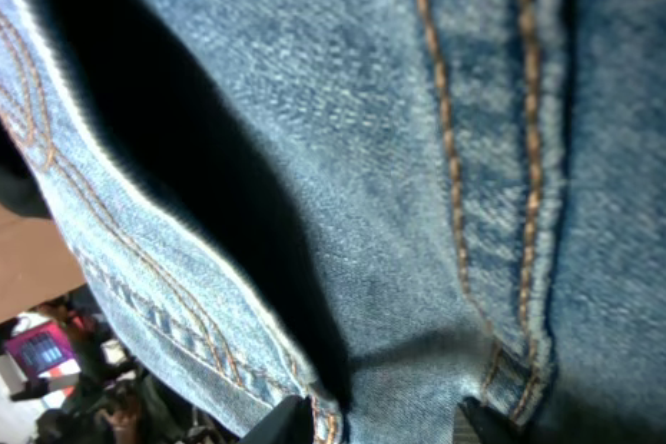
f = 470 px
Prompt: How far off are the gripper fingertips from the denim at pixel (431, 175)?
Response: 0.055 metres

